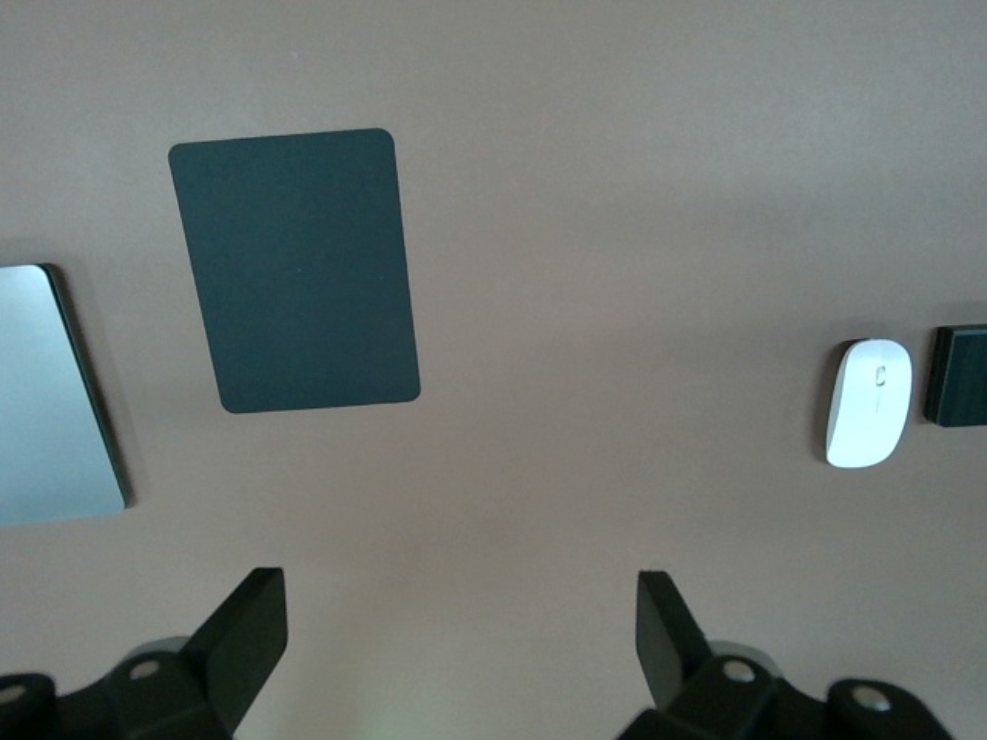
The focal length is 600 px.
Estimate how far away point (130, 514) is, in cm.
51.4
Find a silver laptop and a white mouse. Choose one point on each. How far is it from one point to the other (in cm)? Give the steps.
Silver laptop: pixel (56, 463), depth: about 48.8 cm
White mouse: pixel (872, 393), depth: about 47.6 cm
Difference in the image plane: about 66.7 cm
Depth difference = 48.8 - 47.6 = 1.2 cm
Distance = sqrt(difference in the image plane^2 + depth difference^2) = sqrt(66.7^2 + 1.2^2) = 66.7 cm
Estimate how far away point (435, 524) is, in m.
0.526
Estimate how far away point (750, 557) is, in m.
0.547
